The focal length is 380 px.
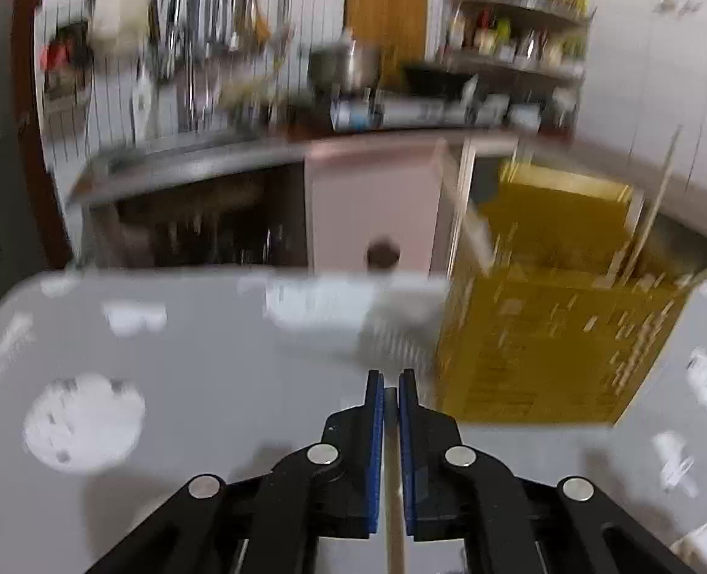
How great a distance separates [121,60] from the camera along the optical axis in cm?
95.6

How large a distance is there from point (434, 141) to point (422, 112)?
111 mm

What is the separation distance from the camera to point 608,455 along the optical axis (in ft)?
0.70

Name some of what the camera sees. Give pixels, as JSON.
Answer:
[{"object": "wooden chopstick", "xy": [398, 572]}]

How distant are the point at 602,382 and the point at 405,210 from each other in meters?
1.12

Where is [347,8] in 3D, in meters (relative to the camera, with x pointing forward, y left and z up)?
(1.249, 0.052, 1.138)

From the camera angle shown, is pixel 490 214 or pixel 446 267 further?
pixel 446 267

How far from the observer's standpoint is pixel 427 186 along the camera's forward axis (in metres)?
1.28

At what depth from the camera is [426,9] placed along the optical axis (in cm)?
140.4

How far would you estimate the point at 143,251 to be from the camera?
135.5 cm

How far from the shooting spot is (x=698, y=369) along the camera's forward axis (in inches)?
10.59

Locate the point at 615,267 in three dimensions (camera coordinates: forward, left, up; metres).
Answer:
(0.243, -0.202, 0.016)

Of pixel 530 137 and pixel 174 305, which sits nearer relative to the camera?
pixel 174 305

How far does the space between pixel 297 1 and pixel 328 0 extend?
13.9 cm

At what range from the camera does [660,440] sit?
214 millimetres

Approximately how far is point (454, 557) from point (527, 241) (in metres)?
0.21

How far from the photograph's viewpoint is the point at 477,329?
203 millimetres

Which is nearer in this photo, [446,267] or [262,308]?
[262,308]
